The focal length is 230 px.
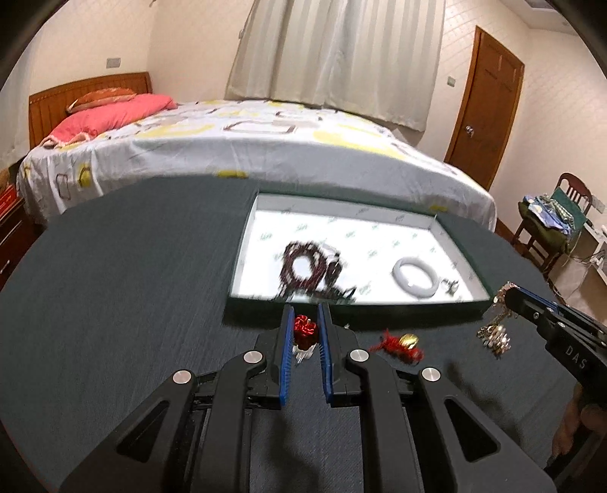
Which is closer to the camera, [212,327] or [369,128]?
[212,327]

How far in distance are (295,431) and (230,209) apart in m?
0.334

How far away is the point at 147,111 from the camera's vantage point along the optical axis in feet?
2.998

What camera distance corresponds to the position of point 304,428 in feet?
0.459

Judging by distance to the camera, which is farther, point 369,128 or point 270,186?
point 369,128

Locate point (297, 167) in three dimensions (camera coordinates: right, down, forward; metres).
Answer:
(-0.022, -0.206, 0.528)

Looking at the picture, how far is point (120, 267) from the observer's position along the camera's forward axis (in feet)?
0.743

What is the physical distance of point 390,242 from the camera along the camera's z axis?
348mm

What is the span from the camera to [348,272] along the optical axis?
0.281 meters

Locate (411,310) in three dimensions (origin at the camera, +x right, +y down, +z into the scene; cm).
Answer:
(10.7, 5.8, 21.5)

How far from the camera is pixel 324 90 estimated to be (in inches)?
57.96

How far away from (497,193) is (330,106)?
2097 millimetres

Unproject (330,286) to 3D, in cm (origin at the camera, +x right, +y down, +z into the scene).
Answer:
(2.6, 3.5, 25.1)

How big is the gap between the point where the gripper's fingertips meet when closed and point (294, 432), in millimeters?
101

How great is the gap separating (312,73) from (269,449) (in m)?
1.967

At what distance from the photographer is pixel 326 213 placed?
1.228 feet

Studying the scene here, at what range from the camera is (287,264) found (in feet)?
0.876

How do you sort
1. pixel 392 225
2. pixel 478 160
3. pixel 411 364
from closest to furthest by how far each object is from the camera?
pixel 411 364, pixel 392 225, pixel 478 160

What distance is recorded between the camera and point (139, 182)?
44.0 cm

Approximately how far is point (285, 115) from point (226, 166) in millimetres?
643

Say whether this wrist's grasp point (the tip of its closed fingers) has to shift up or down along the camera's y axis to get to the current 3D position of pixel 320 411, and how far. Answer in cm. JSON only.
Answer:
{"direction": "down", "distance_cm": 9.0}

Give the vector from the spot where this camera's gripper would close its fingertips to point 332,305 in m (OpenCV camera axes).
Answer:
(0.023, 0.010, 0.067)

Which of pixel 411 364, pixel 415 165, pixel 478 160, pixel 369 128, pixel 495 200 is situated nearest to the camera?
pixel 411 364

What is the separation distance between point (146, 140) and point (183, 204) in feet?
1.107

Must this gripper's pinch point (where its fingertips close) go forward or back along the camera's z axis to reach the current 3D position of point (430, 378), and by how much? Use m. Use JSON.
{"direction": "back", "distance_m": 0.072}

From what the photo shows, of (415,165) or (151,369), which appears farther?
(415,165)

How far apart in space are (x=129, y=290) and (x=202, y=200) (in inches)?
9.02
